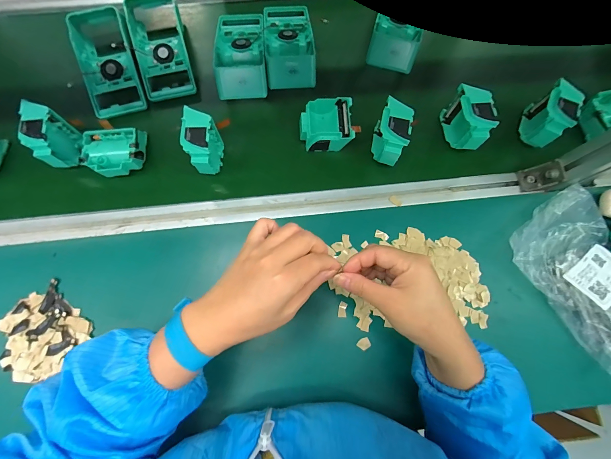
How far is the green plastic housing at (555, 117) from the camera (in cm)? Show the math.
Opposite edges: (522, 141), (580, 90)
True size ≈ 11.9 cm
Size in the image = √((580 - 522)² + (141 - 90)²) = 77 px
Focal length ≈ 290 px
Distance from the camera = focal length · true size / size in the image = 290 · 11.9 / 77 = 44.8 cm
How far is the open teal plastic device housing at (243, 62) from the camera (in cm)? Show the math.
Opposite edges: (235, 14), (242, 99)
True size ≈ 14.3 cm
Size in the image = √((242 - 235)² + (99 - 14)²) = 85 px
Distance from the camera = focal length · true size / size in the image = 290 · 14.3 / 85 = 48.8 cm
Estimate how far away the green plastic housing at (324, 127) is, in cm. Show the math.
Opposite edges: (299, 133), (356, 133)
True size ≈ 9.1 cm
Size in the image = 356 - 299 = 57 px
Distance from the camera = focal length · true size / size in the image = 290 · 9.1 / 57 = 46.3 cm
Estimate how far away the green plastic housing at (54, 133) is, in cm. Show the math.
Opposite edges: (18, 112), (80, 163)
True size ≈ 11.7 cm
Size in the image = √((80 - 18)² + (163 - 112)²) = 80 px
Distance from the camera = focal length · true size / size in the image = 290 · 11.7 / 80 = 42.4 cm
